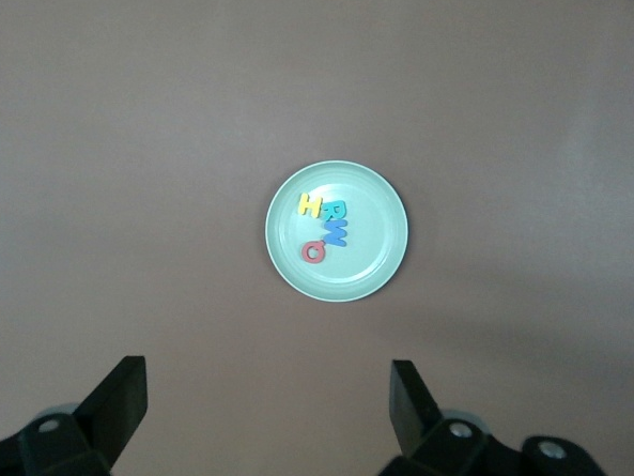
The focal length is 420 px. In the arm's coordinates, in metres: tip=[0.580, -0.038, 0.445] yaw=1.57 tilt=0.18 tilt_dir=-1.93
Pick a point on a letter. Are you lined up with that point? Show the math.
Letter: pixel (317, 246)
Where the gripper would land: (339, 258)
Gap right in the picture ≈ -0.032 m
Gap up in the picture ≈ 0.018 m
Picture right, in the arm's axes = (cos(yaw), sin(yaw)) = (cos(1.57), sin(1.57)) = (0.001, 1.000)
Picture up, in the arm's axes = (-sin(yaw), cos(yaw)) = (-1.000, 0.001)
Move = gap right × picture right + gap up × picture up = -0.032 × (0.001, 1.000) + 0.018 × (-1.000, 0.001) = (-0.018, -0.032) m
Target = tip + move = (0.580, -0.038) + (-0.018, -0.032) = (0.562, -0.070) m
Length of the move = √((-0.018)² + (-0.032)²) = 0.037 m
Lined up (within 0.02 m)? 0.037 ≥ 0.02, so no
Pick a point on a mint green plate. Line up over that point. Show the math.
Mint green plate: pixel (354, 270)
Where the gripper would land: (339, 258)
Gap right in the picture ≈ 0.022 m
Gap up in the picture ≈ -0.017 m
Picture right, in the arm's axes = (cos(yaw), sin(yaw)) = (cos(1.57), sin(1.57)) = (0.001, 1.000)
Picture up, in the arm's axes = (-sin(yaw), cos(yaw)) = (-1.000, 0.001)
Move = gap right × picture right + gap up × picture up = 0.022 × (0.001, 1.000) + (-0.017) × (-1.000, 0.001) = (0.017, 0.022) m
Target = tip + move = (0.580, -0.038) + (0.017, 0.022) = (0.597, -0.016) m
Length of the move = √(0.017² + 0.022²) = 0.028 m
Lined up before moving (within 0.02 m)? 0.028 ≥ 0.02, so no
